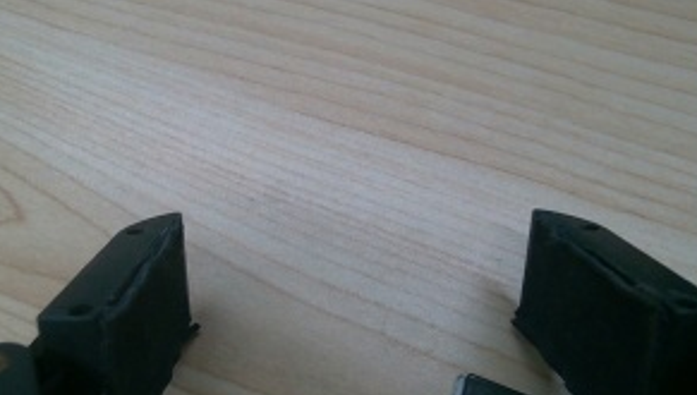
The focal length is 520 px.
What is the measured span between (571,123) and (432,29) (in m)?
0.05

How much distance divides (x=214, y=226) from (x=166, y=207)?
1.3 cm

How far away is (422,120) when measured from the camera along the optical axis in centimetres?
13.6

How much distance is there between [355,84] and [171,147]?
51mm

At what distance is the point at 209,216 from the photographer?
118mm

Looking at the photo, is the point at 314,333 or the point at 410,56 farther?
the point at 410,56

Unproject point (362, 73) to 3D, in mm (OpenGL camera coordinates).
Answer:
(4, 34, -143)

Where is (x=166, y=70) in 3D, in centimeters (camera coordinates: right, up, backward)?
(-5.0, 3.5, -14.0)

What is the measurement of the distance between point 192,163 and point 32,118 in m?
0.04

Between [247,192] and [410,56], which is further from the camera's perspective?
[410,56]

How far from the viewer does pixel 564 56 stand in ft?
0.49

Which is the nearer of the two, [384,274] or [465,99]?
[384,274]

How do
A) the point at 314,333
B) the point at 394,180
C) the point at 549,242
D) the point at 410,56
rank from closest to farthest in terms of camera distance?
the point at 549,242 < the point at 314,333 < the point at 394,180 < the point at 410,56

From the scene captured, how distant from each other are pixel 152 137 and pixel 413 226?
0.223ft

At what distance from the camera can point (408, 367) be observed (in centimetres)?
10.2

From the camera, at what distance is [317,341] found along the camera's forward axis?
0.10 m

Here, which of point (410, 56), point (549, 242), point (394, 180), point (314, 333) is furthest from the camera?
point (410, 56)

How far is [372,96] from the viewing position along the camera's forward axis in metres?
0.14

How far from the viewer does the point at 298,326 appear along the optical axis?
0.11 meters

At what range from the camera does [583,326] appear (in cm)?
7.6

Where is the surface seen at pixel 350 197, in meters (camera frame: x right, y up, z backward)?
(0.000, 0.000, -0.123)

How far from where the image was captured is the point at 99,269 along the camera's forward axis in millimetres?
69

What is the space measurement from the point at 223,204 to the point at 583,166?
3.44 inches
